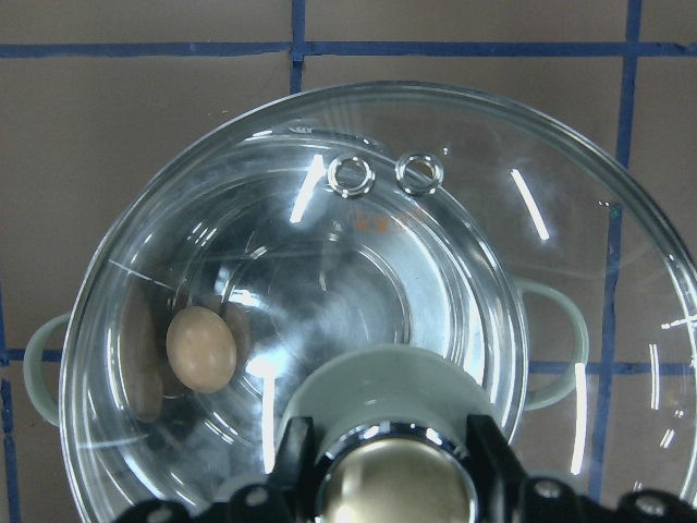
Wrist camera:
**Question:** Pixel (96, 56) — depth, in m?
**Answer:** Approx. 0.376 meters

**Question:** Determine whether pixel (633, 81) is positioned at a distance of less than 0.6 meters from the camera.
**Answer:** Yes

